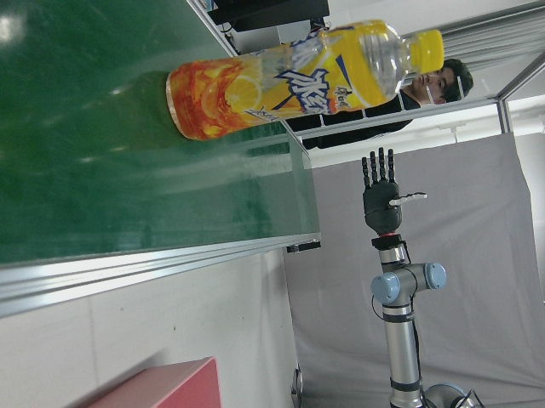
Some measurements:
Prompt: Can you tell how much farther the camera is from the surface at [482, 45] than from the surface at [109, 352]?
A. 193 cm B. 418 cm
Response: A

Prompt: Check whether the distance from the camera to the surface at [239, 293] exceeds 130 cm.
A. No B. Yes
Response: A

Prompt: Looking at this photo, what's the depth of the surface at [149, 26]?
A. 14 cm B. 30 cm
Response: B

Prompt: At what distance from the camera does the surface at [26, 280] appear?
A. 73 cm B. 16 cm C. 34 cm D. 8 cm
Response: B

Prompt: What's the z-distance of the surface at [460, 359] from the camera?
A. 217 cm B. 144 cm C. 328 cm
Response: B

